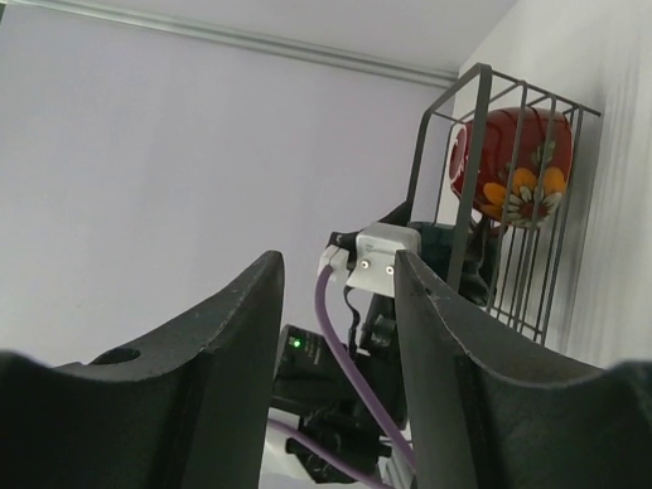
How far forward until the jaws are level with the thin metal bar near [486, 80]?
22.8 cm
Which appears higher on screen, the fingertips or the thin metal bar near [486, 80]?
the thin metal bar near [486, 80]
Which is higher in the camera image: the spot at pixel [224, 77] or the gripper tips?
the spot at pixel [224, 77]
